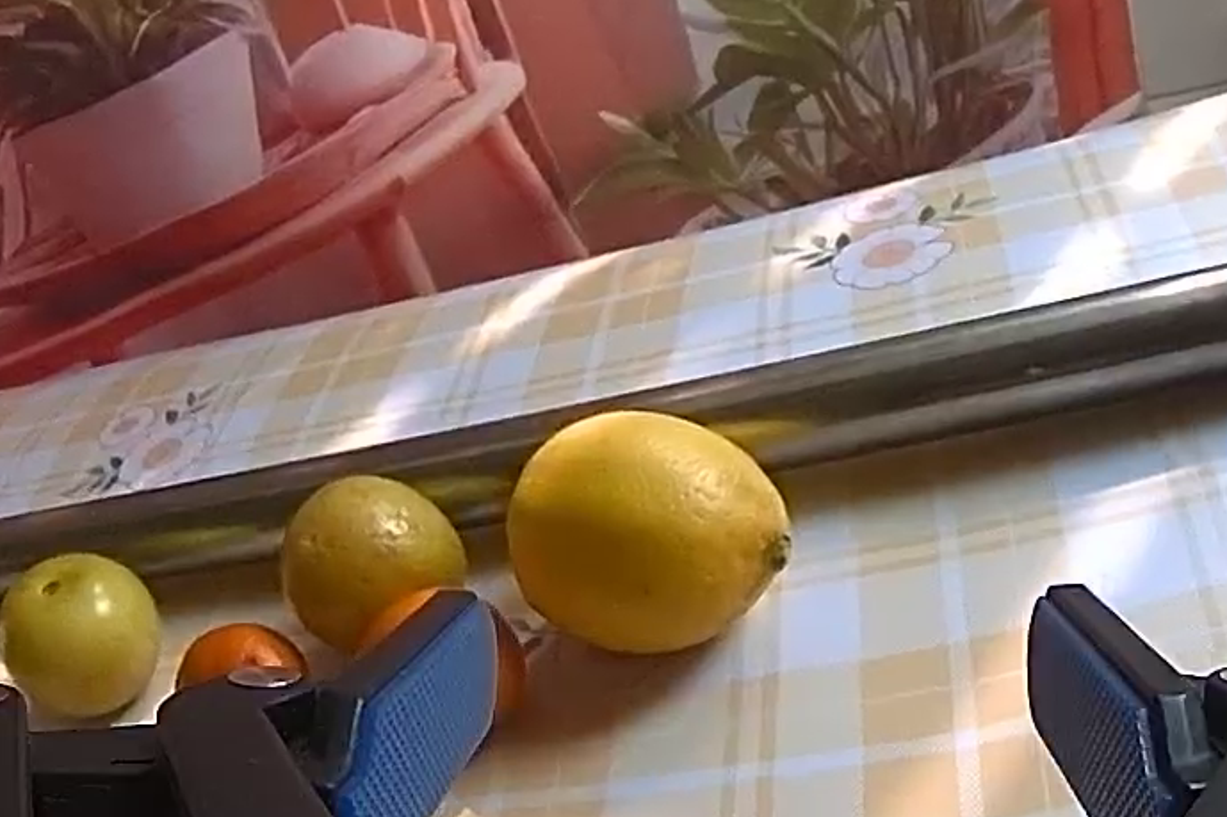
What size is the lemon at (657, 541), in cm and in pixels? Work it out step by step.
Real size ≈ 5.9 cm
Opposite edges: (521, 473), (761, 593)
Size in pixels = √((761 - 521)² + (593 - 473)²) = 268 px
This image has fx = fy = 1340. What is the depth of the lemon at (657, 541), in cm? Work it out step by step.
Distance = focal length · real size / size in pixels = 1340 · 5.9 / 268 = 29.5 cm
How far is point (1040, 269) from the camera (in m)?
0.389
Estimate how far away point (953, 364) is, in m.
0.321
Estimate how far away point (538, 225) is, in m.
0.819
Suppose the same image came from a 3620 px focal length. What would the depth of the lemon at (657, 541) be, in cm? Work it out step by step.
Distance = focal length · real size / size in pixels = 3620 · 5.9 / 268 = 79.7 cm
